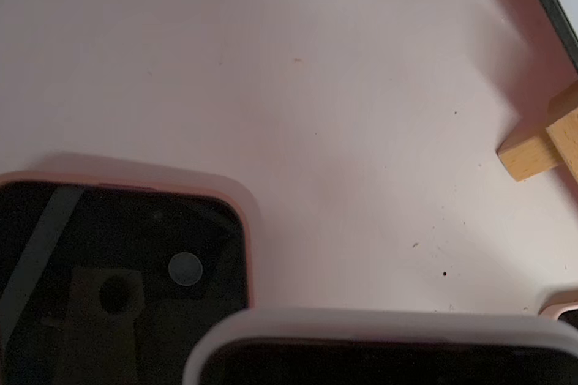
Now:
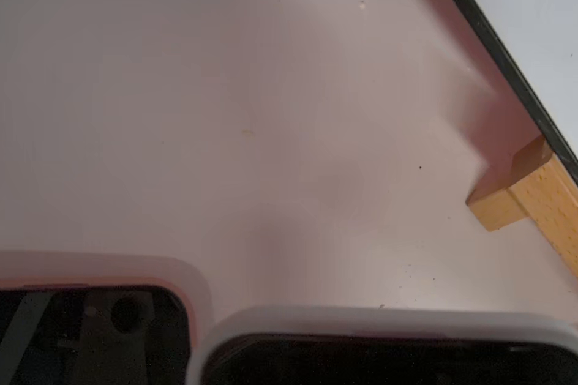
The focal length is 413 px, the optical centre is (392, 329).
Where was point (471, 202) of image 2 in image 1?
[500, 151]
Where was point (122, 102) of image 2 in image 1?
[183, 19]
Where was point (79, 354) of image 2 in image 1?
[145, 255]
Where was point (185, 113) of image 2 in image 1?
[241, 36]
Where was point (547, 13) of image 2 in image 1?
out of view
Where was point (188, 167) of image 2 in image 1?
[242, 89]
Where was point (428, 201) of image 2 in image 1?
[462, 146]
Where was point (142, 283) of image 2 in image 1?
[203, 194]
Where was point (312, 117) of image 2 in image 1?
[357, 52]
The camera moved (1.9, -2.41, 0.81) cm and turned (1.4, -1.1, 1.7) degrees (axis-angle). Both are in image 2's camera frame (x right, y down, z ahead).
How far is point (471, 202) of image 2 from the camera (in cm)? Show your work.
Match in image 1: (500, 151)
Lens distortion: small, but non-square pixels can throw off triangulation
Depth ≈ 21.2 cm
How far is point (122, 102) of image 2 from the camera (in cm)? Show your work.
Match in image 1: (183, 19)
Lens distortion: small, but non-square pixels can throw off triangulation
Depth ≈ 14.3 cm
